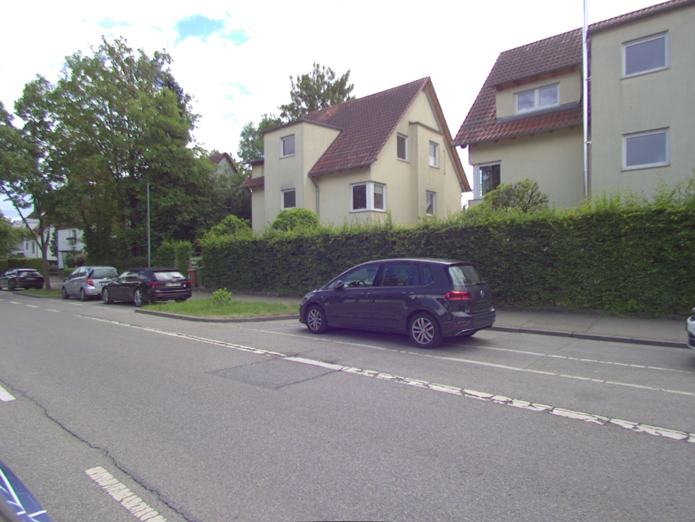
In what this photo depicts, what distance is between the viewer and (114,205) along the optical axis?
2858 centimetres

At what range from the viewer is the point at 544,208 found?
12.8 m

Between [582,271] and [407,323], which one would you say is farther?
[582,271]

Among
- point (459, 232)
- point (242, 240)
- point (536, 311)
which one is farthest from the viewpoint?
point (242, 240)

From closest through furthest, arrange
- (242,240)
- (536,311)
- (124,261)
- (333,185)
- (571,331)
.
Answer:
1. (571,331)
2. (536,311)
3. (242,240)
4. (333,185)
5. (124,261)

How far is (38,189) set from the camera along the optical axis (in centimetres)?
2322

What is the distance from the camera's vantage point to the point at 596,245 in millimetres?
10396

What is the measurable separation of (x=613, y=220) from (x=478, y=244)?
330cm

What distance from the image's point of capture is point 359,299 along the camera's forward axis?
8.45 meters

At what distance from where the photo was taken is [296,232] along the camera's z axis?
1733 centimetres

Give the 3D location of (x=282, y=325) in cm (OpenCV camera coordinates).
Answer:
(-163, 157, 1090)

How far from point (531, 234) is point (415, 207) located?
12.1 m

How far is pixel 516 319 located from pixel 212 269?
14.8 metres

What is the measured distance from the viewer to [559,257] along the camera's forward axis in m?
10.9

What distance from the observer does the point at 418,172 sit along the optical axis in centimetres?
2341

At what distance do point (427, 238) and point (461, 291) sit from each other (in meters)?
5.89

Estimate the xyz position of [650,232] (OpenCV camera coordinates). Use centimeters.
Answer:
(681, -64, 979)

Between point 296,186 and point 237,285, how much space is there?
618cm

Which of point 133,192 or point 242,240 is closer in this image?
point 242,240

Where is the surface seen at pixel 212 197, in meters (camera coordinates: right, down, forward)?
(-9.03, -4.13, 28.91)

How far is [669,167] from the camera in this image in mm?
12675

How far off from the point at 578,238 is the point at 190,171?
21468mm

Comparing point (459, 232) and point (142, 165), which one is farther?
point (142, 165)
